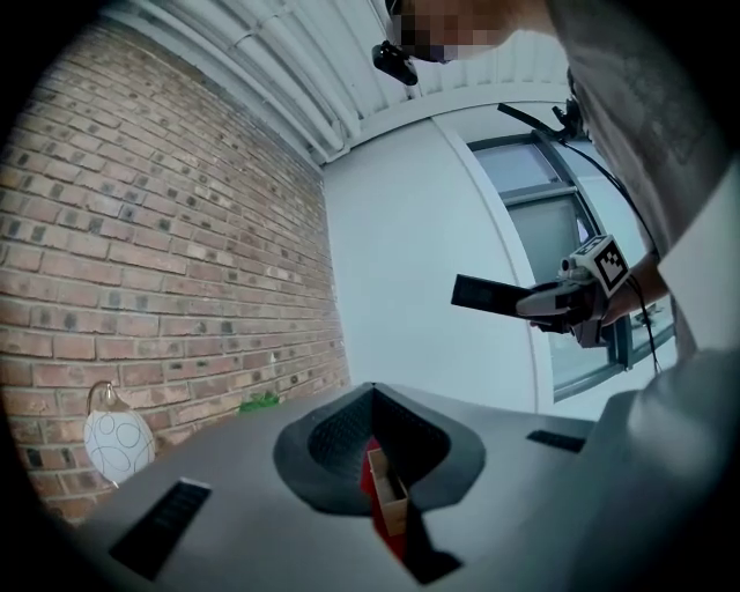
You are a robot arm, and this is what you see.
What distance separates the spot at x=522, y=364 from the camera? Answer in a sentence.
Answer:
The spot at x=522, y=364 sits about 70.7 cm away.
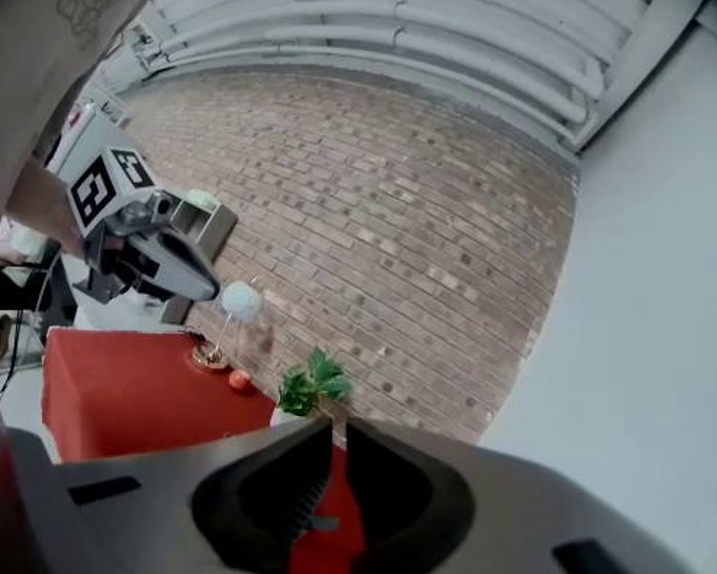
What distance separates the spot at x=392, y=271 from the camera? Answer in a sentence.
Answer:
The spot at x=392, y=271 sits about 86.7 cm away.
